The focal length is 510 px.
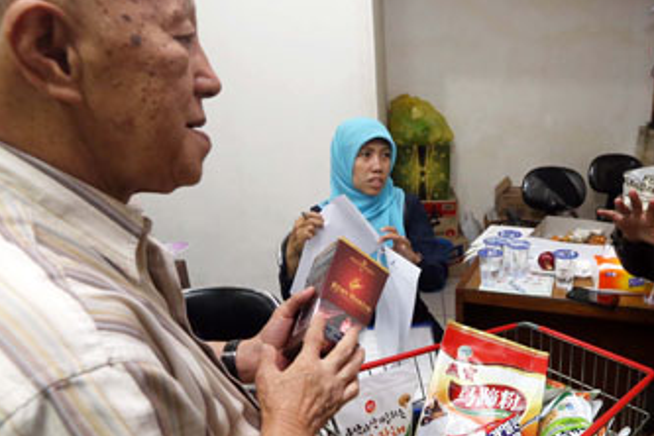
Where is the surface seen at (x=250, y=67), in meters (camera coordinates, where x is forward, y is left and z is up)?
(2.74, 0.36, 0.76)

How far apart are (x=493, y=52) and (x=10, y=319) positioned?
4034mm

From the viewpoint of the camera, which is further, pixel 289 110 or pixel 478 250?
pixel 289 110

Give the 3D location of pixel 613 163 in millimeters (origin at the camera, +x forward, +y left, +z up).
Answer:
(3119, -1894, 355)

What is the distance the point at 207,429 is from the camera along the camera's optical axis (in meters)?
0.62

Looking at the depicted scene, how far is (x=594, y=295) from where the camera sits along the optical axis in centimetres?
150

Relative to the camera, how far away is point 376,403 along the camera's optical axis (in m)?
0.99

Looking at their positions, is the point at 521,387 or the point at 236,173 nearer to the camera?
the point at 521,387

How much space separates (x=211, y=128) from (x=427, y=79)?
200cm

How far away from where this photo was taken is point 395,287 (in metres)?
1.43

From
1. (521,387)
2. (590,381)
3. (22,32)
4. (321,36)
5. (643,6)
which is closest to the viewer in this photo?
(22,32)

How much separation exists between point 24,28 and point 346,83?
2155 millimetres

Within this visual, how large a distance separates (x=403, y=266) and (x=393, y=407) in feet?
1.78

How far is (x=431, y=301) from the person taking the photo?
3380mm

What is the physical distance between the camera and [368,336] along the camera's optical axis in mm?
1413

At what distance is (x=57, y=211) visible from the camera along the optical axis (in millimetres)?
606

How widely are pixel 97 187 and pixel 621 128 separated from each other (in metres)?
4.10

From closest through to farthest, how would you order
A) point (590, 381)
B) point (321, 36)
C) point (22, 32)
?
point (22, 32)
point (590, 381)
point (321, 36)

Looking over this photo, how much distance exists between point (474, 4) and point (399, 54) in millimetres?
671

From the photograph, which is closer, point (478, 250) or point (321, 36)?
point (478, 250)

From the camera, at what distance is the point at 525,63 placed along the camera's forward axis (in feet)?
12.7

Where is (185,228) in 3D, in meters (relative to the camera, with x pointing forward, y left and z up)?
(3.09, 0.79, -0.08)

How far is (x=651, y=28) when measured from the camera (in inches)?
139
